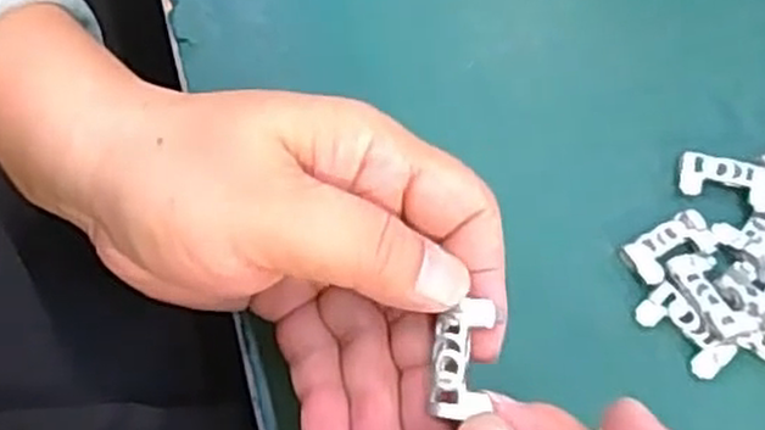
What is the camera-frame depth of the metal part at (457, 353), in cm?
21.5
